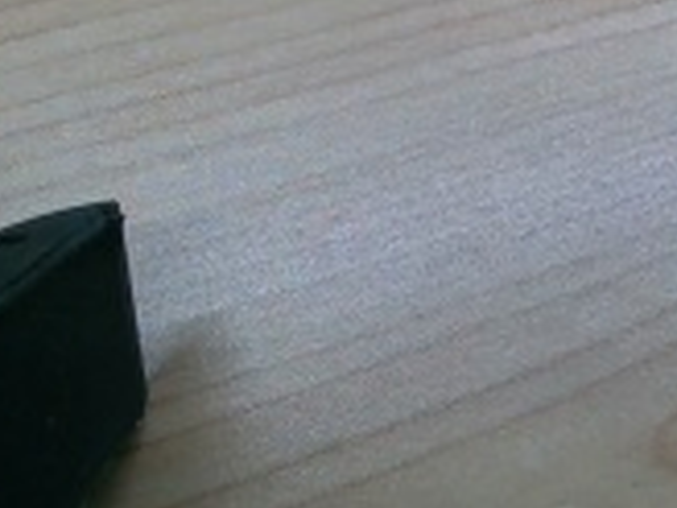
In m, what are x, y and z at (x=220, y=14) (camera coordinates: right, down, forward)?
(-0.015, -0.032, 0.122)

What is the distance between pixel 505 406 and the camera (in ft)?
0.32

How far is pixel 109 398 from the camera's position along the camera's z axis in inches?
3.37

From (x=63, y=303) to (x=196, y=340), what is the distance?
0.092ft

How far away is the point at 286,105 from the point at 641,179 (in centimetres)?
4.5

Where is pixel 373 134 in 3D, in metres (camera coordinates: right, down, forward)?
(0.005, -0.015, 0.112)

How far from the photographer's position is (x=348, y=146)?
112mm

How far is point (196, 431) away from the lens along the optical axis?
0.10 metres

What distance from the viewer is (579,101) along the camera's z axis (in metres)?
0.11

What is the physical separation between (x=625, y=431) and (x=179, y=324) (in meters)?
0.05

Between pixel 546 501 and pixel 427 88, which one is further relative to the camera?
pixel 427 88

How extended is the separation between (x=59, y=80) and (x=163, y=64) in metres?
0.01

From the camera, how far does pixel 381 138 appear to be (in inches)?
4.38

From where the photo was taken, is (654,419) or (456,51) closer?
(654,419)

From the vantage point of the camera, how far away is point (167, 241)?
110 millimetres

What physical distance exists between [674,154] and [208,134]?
0.190 ft

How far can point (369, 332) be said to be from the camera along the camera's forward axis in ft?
0.34

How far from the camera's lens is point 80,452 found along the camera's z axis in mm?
82

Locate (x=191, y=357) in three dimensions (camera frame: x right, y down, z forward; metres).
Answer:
(-0.016, 0.011, 0.105)

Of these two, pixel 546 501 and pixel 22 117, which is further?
pixel 22 117
